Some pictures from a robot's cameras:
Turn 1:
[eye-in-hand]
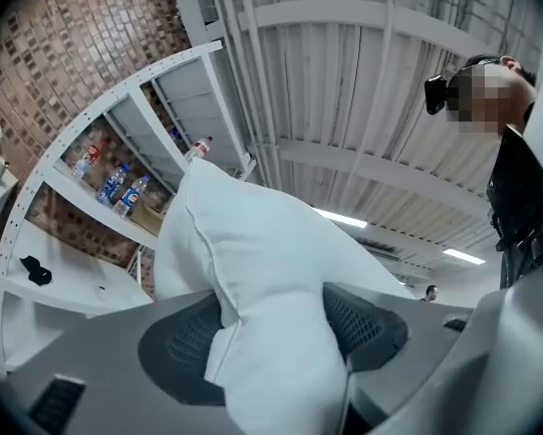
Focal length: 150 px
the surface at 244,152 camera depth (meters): 2.19
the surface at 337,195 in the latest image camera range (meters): 2.71
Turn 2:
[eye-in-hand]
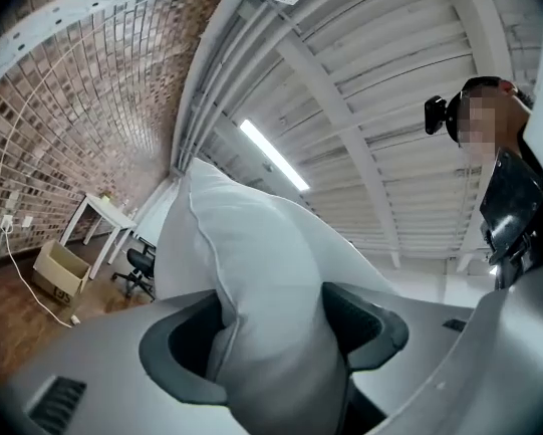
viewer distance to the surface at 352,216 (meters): 3.00
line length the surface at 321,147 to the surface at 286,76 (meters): 1.06
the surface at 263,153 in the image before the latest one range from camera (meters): 2.02
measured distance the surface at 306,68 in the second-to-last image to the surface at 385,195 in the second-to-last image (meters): 2.20
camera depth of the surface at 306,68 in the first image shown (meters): 1.17
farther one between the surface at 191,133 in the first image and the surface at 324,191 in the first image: surface at 324,191 in the first image
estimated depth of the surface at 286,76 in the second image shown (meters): 1.35
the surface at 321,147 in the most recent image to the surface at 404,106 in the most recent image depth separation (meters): 1.20
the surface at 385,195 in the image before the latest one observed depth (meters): 2.15
